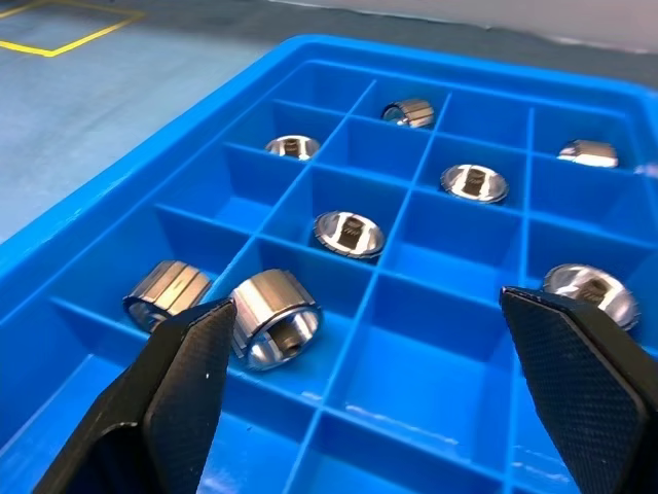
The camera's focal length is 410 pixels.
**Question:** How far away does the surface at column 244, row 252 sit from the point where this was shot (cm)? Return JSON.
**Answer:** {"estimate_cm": 17.0}

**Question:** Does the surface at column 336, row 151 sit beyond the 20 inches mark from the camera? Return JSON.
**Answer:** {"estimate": false}

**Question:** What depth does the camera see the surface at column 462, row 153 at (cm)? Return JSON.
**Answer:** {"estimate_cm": 23.3}

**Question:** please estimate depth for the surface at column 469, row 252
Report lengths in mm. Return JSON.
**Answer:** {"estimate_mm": 208}

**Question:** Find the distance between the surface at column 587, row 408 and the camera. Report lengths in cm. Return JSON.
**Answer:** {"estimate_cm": 6.9}

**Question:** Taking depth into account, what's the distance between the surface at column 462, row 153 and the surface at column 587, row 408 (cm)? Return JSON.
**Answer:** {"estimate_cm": 18.6}

